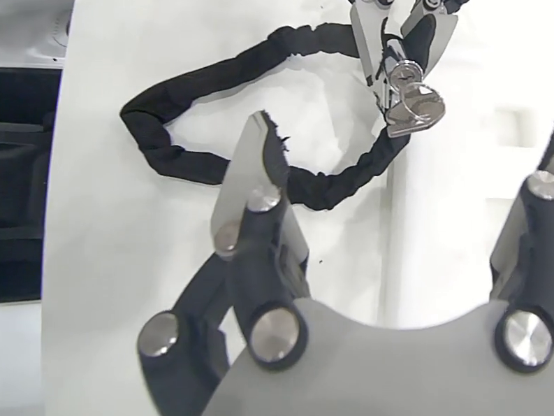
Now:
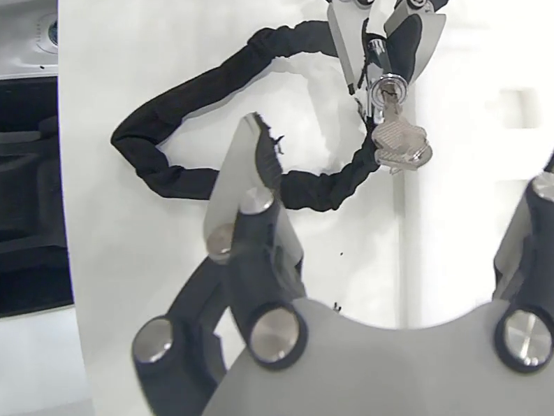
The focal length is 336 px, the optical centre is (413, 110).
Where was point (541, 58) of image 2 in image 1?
[539, 79]
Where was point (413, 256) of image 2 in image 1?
[394, 270]
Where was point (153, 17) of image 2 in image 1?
[164, 11]
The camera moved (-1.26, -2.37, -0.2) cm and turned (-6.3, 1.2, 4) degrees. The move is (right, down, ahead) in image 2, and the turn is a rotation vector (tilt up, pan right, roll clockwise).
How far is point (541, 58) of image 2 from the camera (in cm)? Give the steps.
Same point in image 1: (539, 79)
Lens distortion: small
With the camera's turn undone = (539, 79) rotated by (6.3, -1.2, -4) degrees = (529, 33)
Disparity in y = 33 - 58 = -25 px
Pixels from centre = 33 - 110 = -77 px
Depth = (focal length × move down - pixels from centre × move ahead) / disparity = (336 × (-2.37) - (-77) × (-0.2)) / (-25) = (-796.32 - 15.4) / (-25) = -811.72 / (-25) = 32.5 cm
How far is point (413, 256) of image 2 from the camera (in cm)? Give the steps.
Same point in image 1: (394, 270)
Lens distortion: small
With the camera's turn undone = (394, 270) rotated by (6.3, -1.2, -4) degrees = (397, 228)
Disparity in y = 228 - 256 = -28 px
Pixels from centre = 228 - 110 = 118 px
Depth = (focal length × move down - pixels from centre × move ahead) / disparity = (336 × (-2.37) - 118 × (-0.2)) / (-28) = (-796.32 - (-23.6)) / (-28) = -772.72 / (-28) = 27.6 cm
